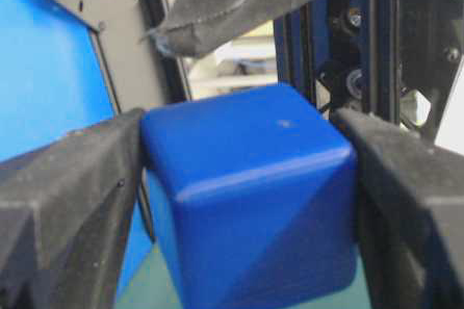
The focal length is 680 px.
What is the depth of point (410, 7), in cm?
25.5
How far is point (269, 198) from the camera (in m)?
0.128
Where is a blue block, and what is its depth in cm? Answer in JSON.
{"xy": [253, 174], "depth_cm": 12.6}
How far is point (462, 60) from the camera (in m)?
0.250
